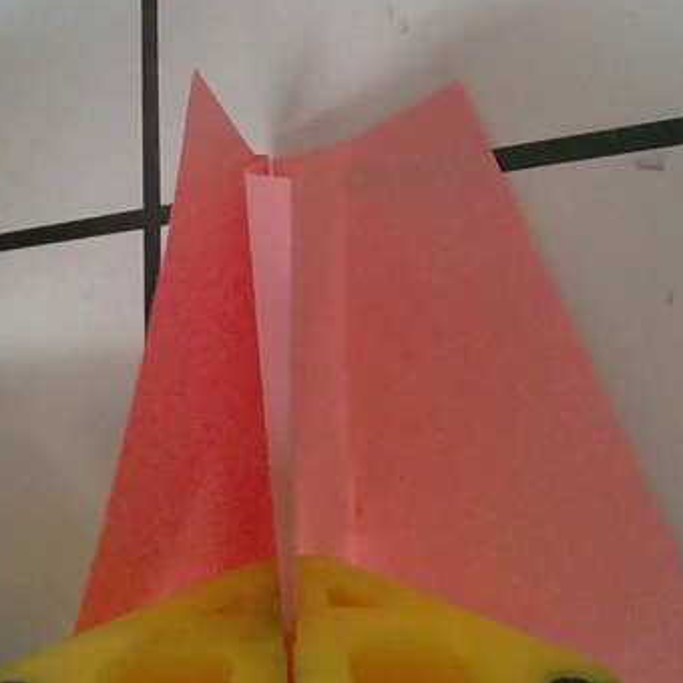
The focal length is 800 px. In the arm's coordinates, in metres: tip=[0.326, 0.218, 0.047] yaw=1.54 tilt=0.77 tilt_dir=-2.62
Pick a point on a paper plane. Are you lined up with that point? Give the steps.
Paper plane: at (430, 418)
Where the gripper would land if lowered vertically: (392, 559)
Offset right in the picture: about 0.007 m
Offset up in the picture: about 0.021 m
Picture right, in the arm's axes = (cos(yaw), sin(yaw)) = (cos(1.54), sin(1.54)) = (0.031, 1.000)
Picture up, in the arm's axes = (-sin(yaw), cos(yaw)) = (-1.000, 0.031)
Move = offset right * picture right + offset up * picture up = 0.007 * (0.031, 1.000) + 0.021 * (-1.000, 0.031) = (-0.021, 0.008) m
New position = tip + move = (0.326, 0.218) + (-0.021, 0.008) = (0.305, 0.226) m
Length of the move = sqrt((-0.021)^2 + 0.008^2) = 0.022 m
Lined up (within 0.02 m)? 0.022 >= 0.02, so no
